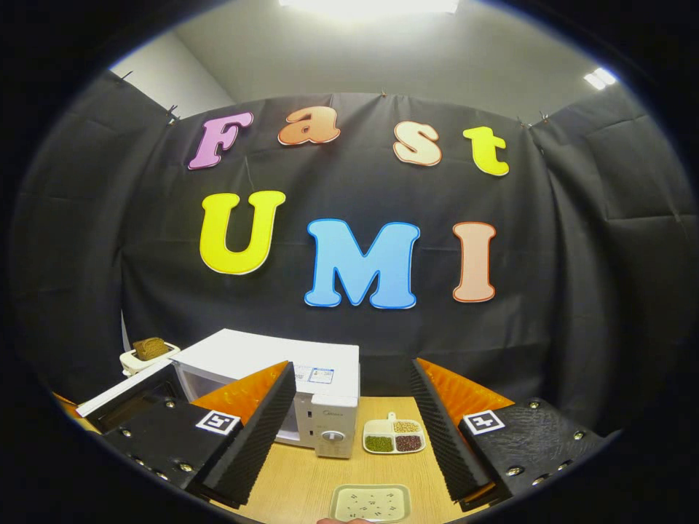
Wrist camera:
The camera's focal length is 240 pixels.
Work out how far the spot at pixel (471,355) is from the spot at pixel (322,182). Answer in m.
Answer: approximately 0.847 metres
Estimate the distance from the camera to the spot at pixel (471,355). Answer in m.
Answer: approximately 0.673 metres
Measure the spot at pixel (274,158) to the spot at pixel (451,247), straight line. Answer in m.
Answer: approximately 0.701 metres
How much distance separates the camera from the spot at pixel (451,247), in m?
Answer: approximately 0.727 metres
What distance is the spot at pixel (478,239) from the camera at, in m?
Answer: approximately 0.723 metres
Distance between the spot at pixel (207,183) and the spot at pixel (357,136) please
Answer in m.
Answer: approximately 0.582 metres
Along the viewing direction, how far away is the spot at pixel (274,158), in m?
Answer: approximately 0.706 metres
